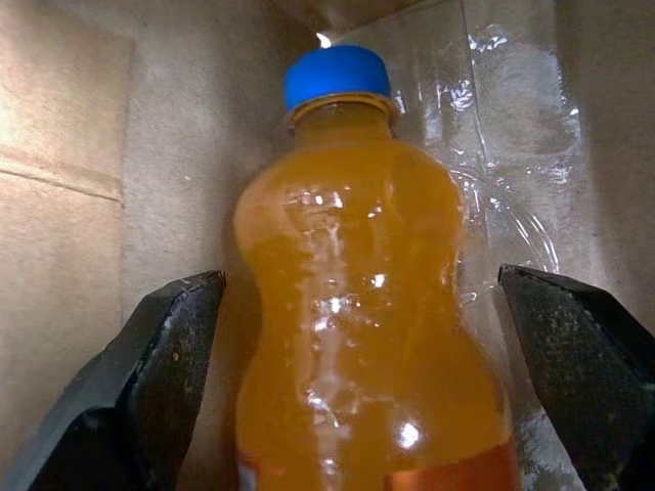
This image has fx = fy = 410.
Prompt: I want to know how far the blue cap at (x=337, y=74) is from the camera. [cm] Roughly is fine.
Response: 9 cm

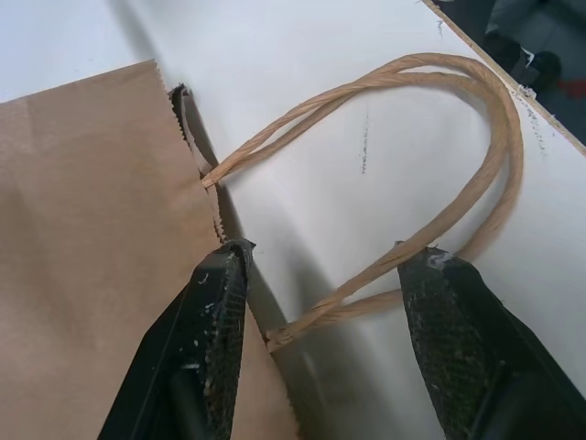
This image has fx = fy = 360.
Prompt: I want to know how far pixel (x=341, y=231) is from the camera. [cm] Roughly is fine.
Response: 12 cm

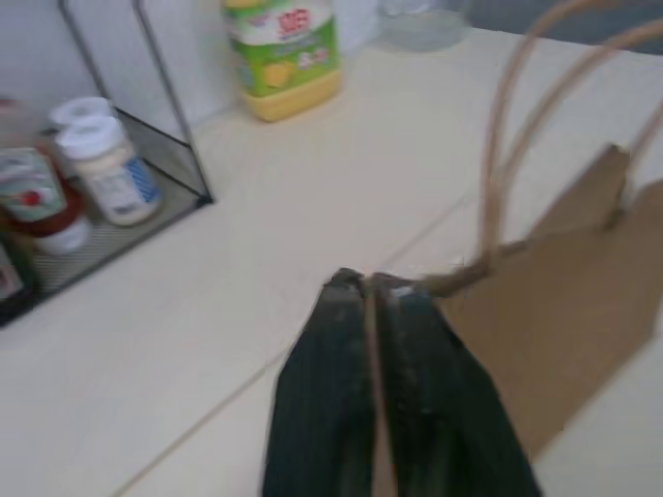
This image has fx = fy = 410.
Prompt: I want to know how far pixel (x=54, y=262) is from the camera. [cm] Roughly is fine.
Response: 40 cm

